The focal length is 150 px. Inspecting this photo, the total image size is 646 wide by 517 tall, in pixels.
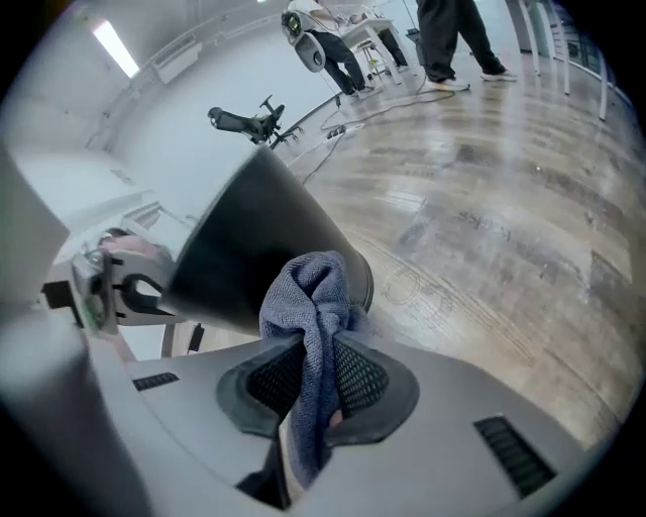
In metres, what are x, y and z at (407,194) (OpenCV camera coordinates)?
(0.201, -0.147, 0.313)

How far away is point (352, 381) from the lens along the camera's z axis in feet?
0.248

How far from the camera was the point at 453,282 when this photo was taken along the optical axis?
188mm

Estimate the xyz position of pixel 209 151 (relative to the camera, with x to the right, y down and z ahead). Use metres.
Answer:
(-2.186, -2.085, 2.262)

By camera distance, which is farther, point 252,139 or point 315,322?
point 252,139

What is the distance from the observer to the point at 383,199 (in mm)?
348

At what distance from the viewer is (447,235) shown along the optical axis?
221mm

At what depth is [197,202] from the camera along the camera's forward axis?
262.2 centimetres

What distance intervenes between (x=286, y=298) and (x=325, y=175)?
61.6 cm

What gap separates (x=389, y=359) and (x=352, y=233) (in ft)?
1.026

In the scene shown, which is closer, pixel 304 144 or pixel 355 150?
pixel 355 150

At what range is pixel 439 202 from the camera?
256 mm

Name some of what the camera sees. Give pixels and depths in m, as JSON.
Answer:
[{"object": "blue-grey cloth", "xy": [314, 304], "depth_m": 0.106}]

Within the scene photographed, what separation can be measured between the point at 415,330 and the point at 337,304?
0.168 metres

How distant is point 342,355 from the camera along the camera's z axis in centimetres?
8.6

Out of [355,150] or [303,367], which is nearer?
[303,367]

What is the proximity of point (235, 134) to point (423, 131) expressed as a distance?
3468mm

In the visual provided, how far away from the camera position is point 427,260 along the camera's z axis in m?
0.227
